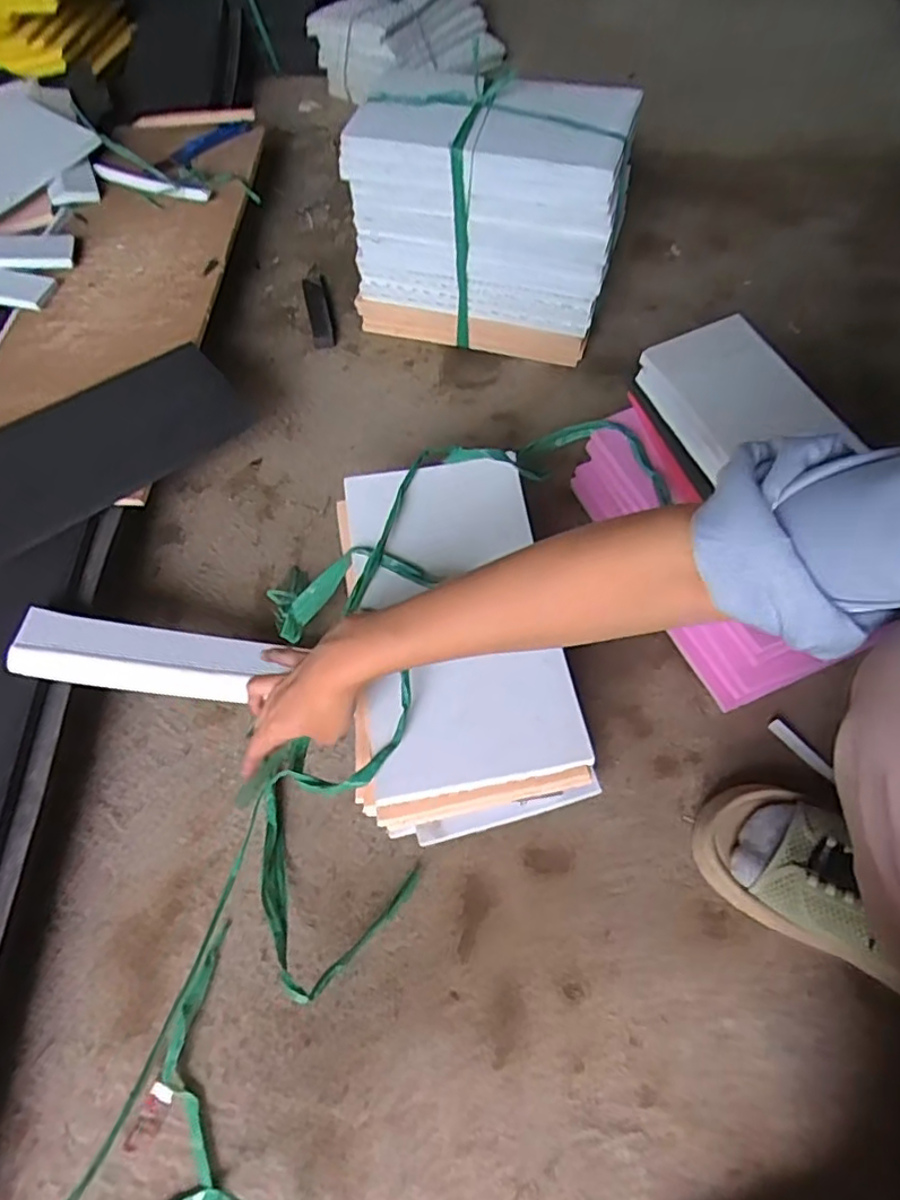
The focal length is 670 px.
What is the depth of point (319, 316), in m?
0.879
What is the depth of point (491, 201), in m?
0.728
